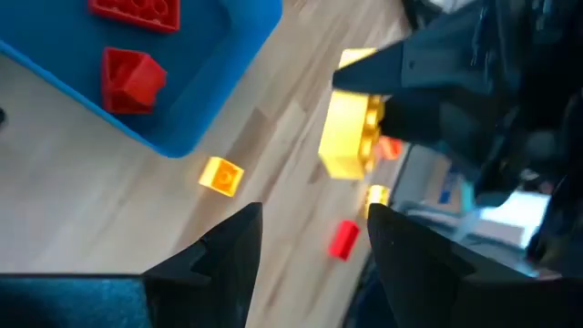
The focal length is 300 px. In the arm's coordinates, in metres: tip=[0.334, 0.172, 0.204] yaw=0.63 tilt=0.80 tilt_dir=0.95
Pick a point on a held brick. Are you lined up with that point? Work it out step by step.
Held brick: at (351, 137)
Spot straight below the gripper: (133, 167)
Error right in the image ≈ 0.048 m
Error up in the image ≈ 0.029 m
Image right, in the arm's axes = (cos(yaw), sin(yaw)) = (cos(0.63), sin(0.63)) = (0.808, 0.589)
Image up, in the arm's axes = (-sin(yaw), cos(yaw)) = (-0.589, 0.808)
Move = error right × image right + error up × image up = 0.048 × (0.808, 0.589) + 0.029 × (-0.589, 0.808) = (0.022, 0.052) m
Target = tip + move = (0.334, 0.172) + (0.022, 0.052) = (0.356, 0.224) m
Distance to move = √(0.022² + 0.052²) = 0.056 m
Lined up (within 0.02 m)? 0.056 ≥ 0.02, so no
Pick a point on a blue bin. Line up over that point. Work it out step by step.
Blue bin: at (219, 55)
Spot straight below the gripper: (133, 167)
Error right in the image ≈ 0.088 m
Error up in the image ≈ 0.113 m
Image right, in the arm's axes = (cos(yaw), sin(yaw)) = (cos(0.63), sin(0.63)) = (0.808, 0.589)
Image up, in the arm's axes = (-sin(yaw), cos(yaw)) = (-0.589, 0.808)
Move = error right × image right + error up × image up = 0.088 × (0.808, 0.589) + 0.113 × (-0.589, 0.808) = (0.005, 0.143) m
Target = tip + move = (0.334, 0.172) + (0.005, 0.143) = (0.339, 0.315) m
Distance to move = √(0.005² + 0.143²) = 0.143 m
Lined up before moving (within 0.02 m)? 0.143 ≥ 0.02, so no
